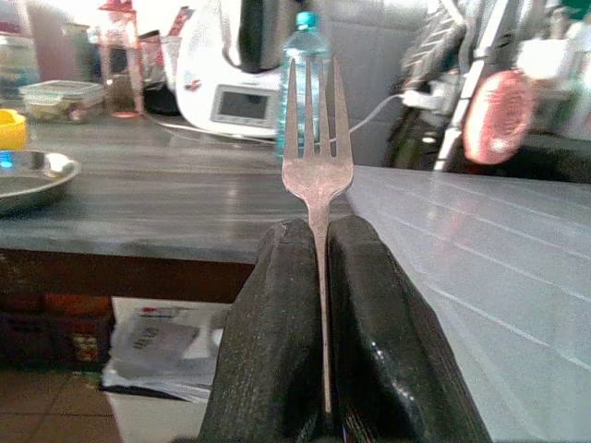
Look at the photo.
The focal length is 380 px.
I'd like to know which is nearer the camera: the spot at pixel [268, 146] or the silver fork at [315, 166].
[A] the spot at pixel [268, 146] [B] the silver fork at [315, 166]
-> B
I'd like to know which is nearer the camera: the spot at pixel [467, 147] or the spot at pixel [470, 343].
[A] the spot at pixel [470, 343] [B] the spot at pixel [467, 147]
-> A
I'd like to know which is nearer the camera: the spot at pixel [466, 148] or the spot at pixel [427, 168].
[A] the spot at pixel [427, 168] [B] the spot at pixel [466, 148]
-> B
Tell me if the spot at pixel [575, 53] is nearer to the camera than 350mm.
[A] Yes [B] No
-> B
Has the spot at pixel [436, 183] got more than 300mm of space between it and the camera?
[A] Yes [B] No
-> A
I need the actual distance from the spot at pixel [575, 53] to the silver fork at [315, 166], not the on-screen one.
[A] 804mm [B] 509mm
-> A
